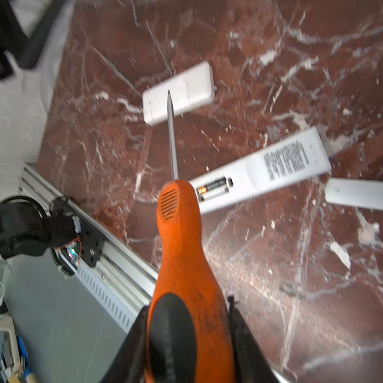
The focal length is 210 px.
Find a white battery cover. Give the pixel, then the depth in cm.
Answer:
[363,195], 22.5 cm

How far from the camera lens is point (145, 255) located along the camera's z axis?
37.8 cm

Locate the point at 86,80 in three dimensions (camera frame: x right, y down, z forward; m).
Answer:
(-0.247, -0.241, 0.500)

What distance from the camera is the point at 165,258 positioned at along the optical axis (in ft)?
0.29

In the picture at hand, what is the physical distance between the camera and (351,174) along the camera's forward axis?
237 mm

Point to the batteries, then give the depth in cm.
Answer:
[214, 189], 29.9 cm

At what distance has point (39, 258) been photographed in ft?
1.83

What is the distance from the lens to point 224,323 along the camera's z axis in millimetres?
72

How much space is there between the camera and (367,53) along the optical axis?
0.24 meters

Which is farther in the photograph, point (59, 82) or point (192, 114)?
point (59, 82)

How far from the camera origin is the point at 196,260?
8.6 centimetres

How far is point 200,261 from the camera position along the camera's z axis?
0.09m

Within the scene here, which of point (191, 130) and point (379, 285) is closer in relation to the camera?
point (379, 285)

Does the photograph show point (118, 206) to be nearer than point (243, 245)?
No

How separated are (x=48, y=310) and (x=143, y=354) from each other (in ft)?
1.99

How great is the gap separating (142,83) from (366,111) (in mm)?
346

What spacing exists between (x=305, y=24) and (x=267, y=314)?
338 millimetres

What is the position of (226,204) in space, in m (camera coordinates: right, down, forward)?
(0.046, 0.017, 0.291)

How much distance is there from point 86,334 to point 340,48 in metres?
0.61
